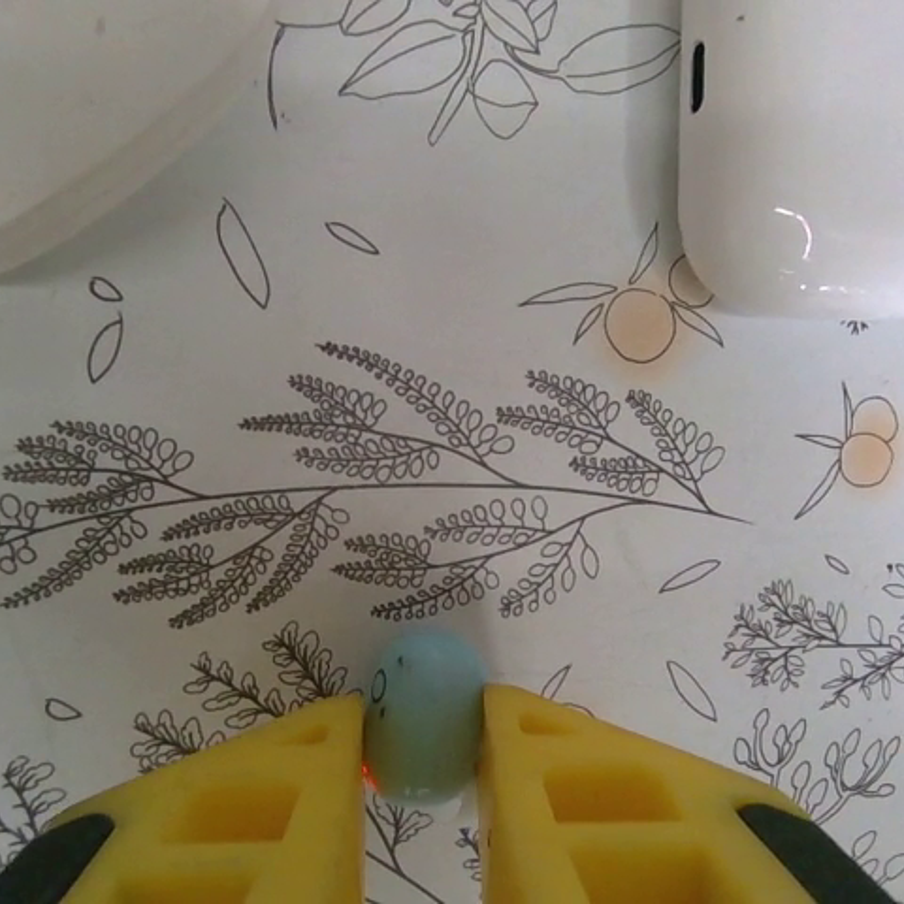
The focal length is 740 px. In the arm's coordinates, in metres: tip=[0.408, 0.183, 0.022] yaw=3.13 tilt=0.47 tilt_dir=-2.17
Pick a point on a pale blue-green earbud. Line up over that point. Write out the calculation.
Pale blue-green earbud: pixel (426, 735)
Spot straight below the gripper: (421, 731)
Gap right in the image ~ 0.000 m
Gap up in the image ~ 0.000 m
Image right, in the arm's axes = (cos(yaw), sin(yaw)) = (cos(3.13), sin(3.13)) = (-1.000, 0.012)
Image up, in the arm's axes = (-sin(yaw), cos(yaw)) = (-0.012, -1.000)
Move = gap right * image right + gap up * image up = 0.000 * (-1.000, 0.012) + 0.000 * (-0.012, -1.000) = (0.000, 0.000) m
New position = tip + move = (0.408, 0.183) + (0.000, 0.000) = (0.408, 0.183) m
Length of the move = sqrt(0.000**2 + 0.000**2) = 0.000 m
Lined up before moving (within 0.02 m)? 0.000 < 0.02, so yes
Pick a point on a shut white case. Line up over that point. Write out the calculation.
Shut white case: pixel (840, 151)
Spot straight below the gripper: (421, 731)
Gap right in the image ~ 0.051 m
Gap up in the image ~ 0.072 m
Image right, in the arm's axes = (cos(yaw), sin(yaw)) = (cos(3.13), sin(3.13)) = (-1.000, 0.012)
Image up, in the arm's axes = (-sin(yaw), cos(yaw)) = (-0.012, -1.000)
Move = gap right * image right + gap up * image up = 0.051 * (-1.000, 0.012) + 0.072 * (-0.012, -1.000) = (-0.052, -0.071) m
New position = tip + move = (0.408, 0.183) + (-0.052, -0.071) = (0.356, 0.112) m
Length of the move = sqrt((-0.052)**2 + (-0.071)**2) = 0.088 m
Lined up before moving (within 0.02 m)? 0.088 >= 0.02, so no
